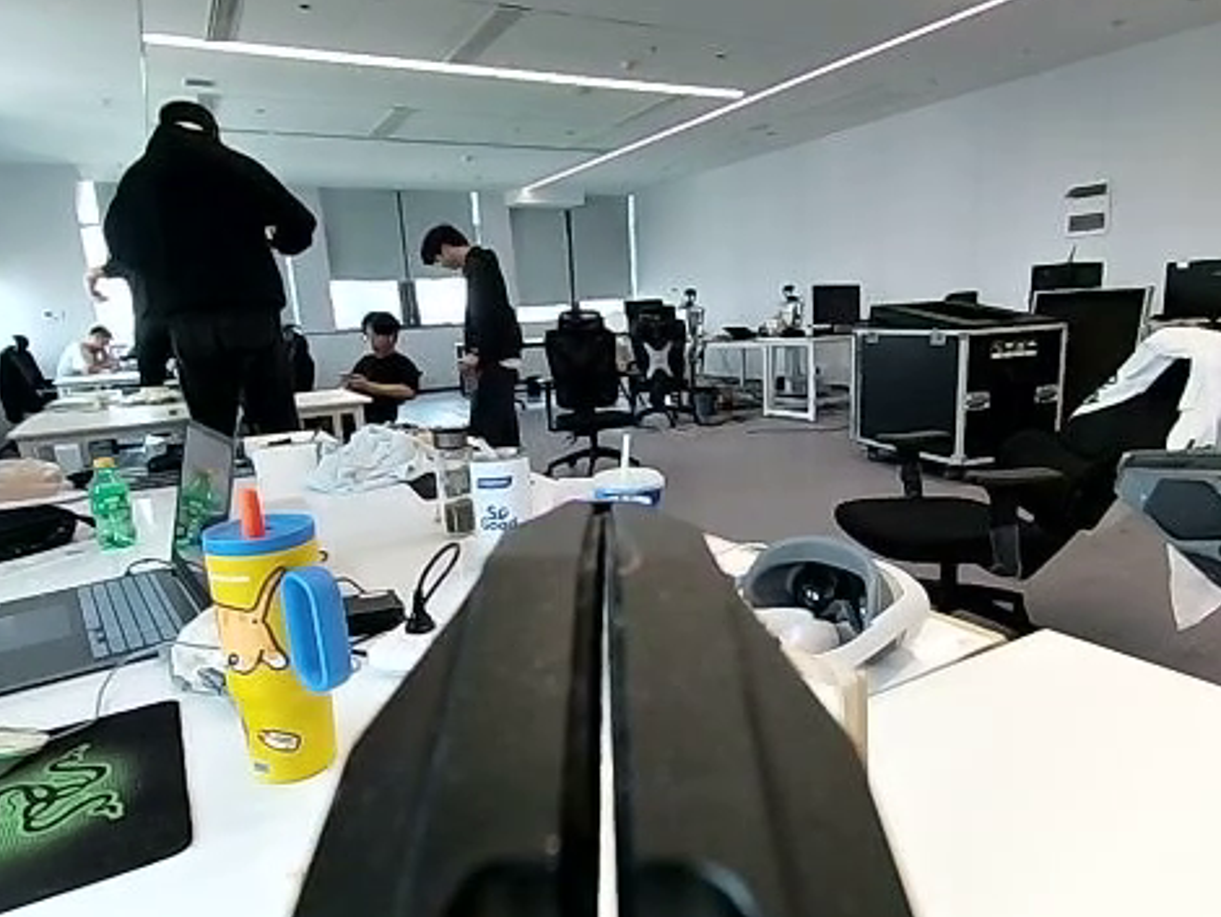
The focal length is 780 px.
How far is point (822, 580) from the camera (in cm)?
85.3
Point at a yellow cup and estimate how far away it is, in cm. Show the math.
Location: (279, 609)
Opposite edges: (264, 533), (308, 776)
Size in the image = sqrt((308 - 264)**2 + (776 - 533)**2) = 247 px
Real size ~ 20.9 cm
Depth = focal length * real size / size in the image = 780 * 20.9 / 247 = 66.0 cm
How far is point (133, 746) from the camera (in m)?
0.71
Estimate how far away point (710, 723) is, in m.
0.06
